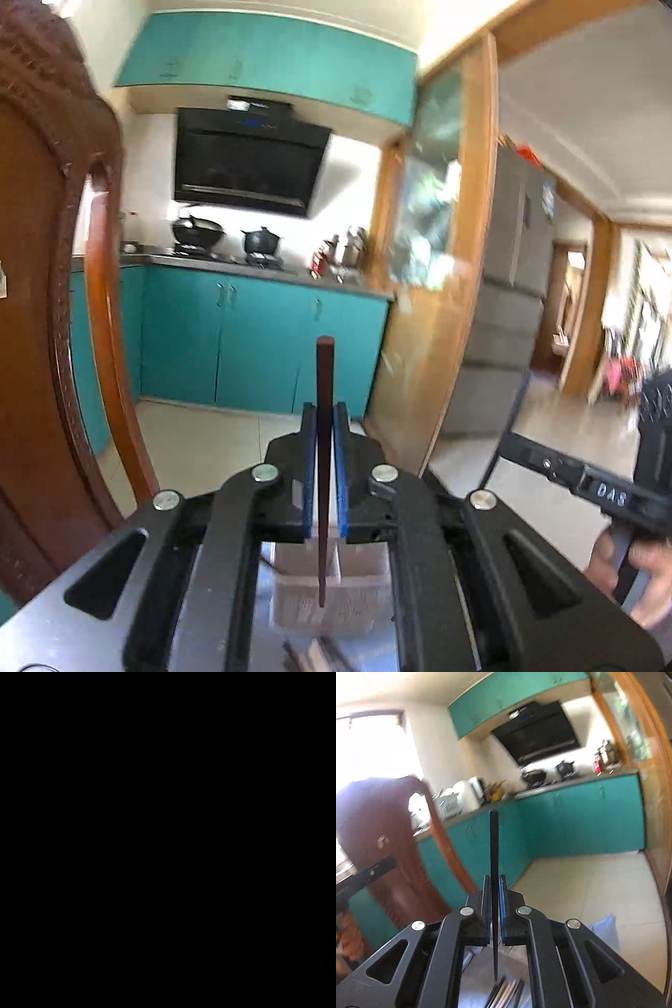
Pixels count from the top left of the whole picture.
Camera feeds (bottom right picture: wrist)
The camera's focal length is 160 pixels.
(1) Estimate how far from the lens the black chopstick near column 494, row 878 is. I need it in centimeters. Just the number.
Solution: 11.7
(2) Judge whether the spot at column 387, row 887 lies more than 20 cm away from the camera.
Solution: yes
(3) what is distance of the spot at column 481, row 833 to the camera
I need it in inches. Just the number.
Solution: 45.7
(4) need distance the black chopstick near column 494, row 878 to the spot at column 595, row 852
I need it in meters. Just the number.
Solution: 1.563
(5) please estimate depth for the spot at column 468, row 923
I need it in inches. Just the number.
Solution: 2.9
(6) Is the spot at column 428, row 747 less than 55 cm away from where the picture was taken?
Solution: no
